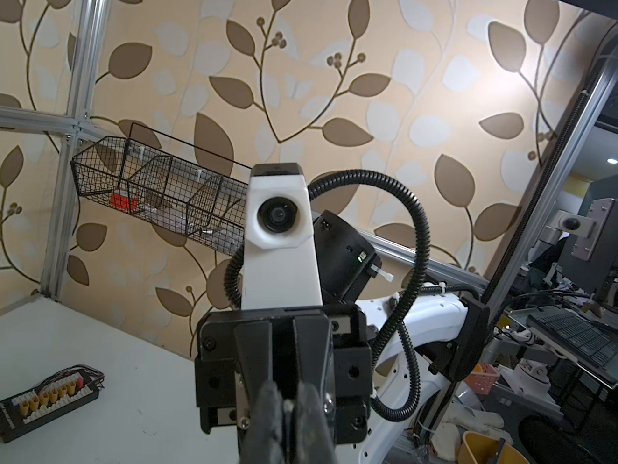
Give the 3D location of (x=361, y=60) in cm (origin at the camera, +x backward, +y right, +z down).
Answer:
(-65.3, 10.7, -33.6)

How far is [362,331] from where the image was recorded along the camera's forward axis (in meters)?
0.19

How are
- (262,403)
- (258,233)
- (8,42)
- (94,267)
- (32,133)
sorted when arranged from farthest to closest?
(94,267), (32,133), (8,42), (258,233), (262,403)

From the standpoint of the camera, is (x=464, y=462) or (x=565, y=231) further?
(x=464, y=462)

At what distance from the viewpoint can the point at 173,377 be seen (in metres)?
0.69

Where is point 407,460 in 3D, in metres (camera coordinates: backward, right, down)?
(-0.722, 0.217, 0.476)

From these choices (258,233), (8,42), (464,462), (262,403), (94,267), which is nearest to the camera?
(262,403)

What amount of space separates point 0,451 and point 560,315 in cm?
108.6

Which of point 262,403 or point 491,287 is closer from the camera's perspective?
point 262,403

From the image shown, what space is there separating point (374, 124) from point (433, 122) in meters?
0.12

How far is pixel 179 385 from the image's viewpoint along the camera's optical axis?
2.204 feet

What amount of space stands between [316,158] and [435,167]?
0.840 feet

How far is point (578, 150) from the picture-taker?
621 mm

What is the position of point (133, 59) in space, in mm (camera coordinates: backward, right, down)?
(-688, -406, -373)

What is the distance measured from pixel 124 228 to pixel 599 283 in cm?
98.8

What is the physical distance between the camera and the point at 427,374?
0.46 m

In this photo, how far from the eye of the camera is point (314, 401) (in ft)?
0.28

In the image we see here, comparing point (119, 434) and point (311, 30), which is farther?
point (311, 30)

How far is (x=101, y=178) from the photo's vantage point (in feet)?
2.17

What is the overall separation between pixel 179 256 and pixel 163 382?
0.27 m

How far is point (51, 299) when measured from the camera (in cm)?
74.9

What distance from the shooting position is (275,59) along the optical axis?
666 mm

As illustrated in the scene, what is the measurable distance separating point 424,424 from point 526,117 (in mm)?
677
